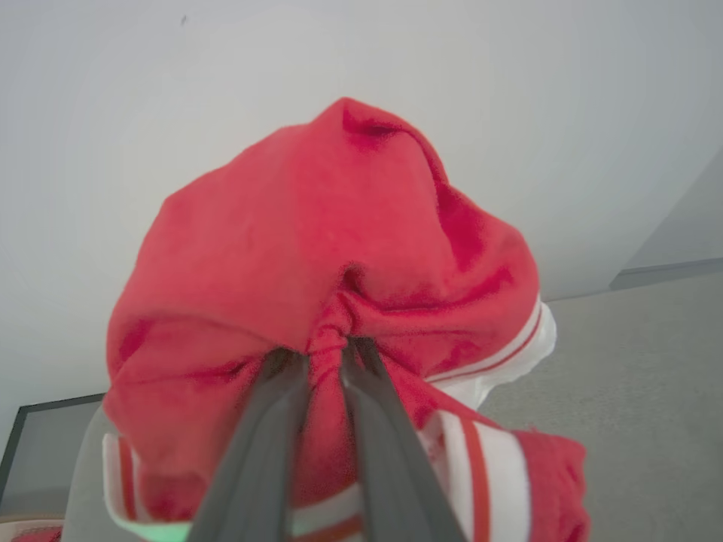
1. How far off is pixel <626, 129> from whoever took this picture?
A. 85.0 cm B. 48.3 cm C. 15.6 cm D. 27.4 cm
B.
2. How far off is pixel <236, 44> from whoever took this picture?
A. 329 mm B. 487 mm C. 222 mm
A.
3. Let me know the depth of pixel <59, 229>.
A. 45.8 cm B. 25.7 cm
A.
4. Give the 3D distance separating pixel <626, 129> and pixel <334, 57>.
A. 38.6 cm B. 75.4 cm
A.
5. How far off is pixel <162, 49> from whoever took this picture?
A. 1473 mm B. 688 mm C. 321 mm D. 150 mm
C.
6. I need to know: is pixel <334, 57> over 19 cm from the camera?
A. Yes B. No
A.
